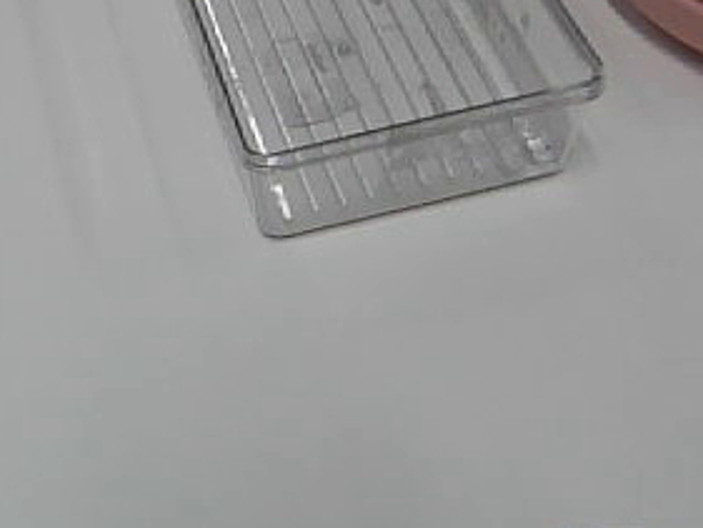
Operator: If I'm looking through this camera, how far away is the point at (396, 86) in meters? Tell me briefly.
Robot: The camera depth at the point at (396, 86) is 0.518 m.
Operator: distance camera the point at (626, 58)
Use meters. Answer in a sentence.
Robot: The distance between the lens and the point at (626, 58) is 0.530 m.
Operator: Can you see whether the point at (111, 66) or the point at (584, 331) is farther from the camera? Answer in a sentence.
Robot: Measured from the camera, the farther of the point at (111, 66) and the point at (584, 331) is the point at (111, 66).
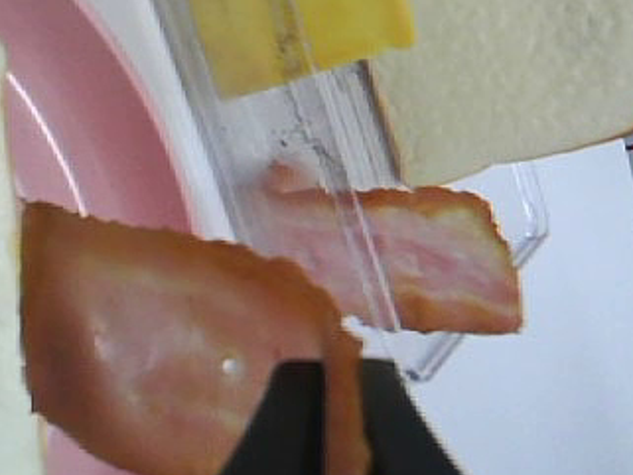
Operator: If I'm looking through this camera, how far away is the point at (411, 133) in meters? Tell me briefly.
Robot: The camera depth at the point at (411, 133) is 0.382 m.
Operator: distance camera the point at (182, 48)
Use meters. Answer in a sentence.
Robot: The distance between the lens and the point at (182, 48) is 0.301 m.
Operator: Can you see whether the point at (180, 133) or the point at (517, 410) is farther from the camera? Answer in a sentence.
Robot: Measured from the camera, the farther of the point at (180, 133) and the point at (517, 410) is the point at (517, 410).
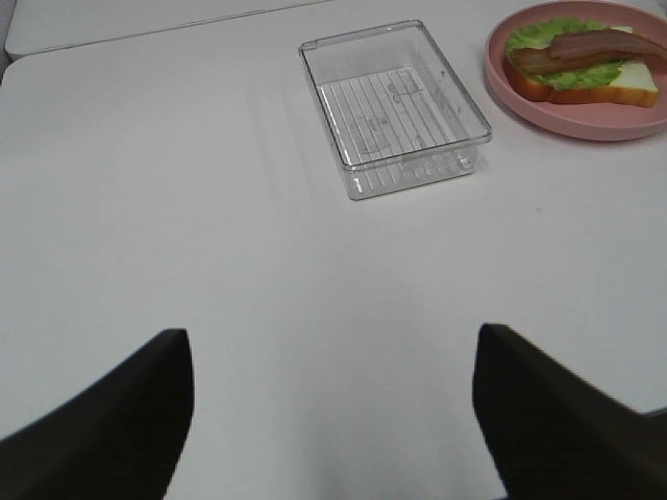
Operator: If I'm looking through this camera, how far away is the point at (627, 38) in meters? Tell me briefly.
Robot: The camera depth at the point at (627, 38) is 0.510 m.
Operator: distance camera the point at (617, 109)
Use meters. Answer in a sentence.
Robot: The distance between the lens and the point at (617, 109) is 0.509 m.
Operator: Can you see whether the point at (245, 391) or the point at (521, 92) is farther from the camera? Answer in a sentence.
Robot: Measured from the camera, the farther of the point at (245, 391) and the point at (521, 92) is the point at (521, 92).
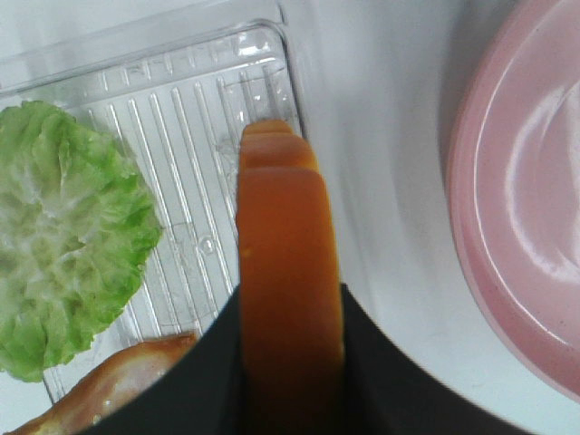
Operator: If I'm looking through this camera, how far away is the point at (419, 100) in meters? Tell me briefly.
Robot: The camera depth at the point at (419, 100) is 0.198 m.
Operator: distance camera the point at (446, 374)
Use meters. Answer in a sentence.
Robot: The distance between the lens and the point at (446, 374) is 0.224 m.
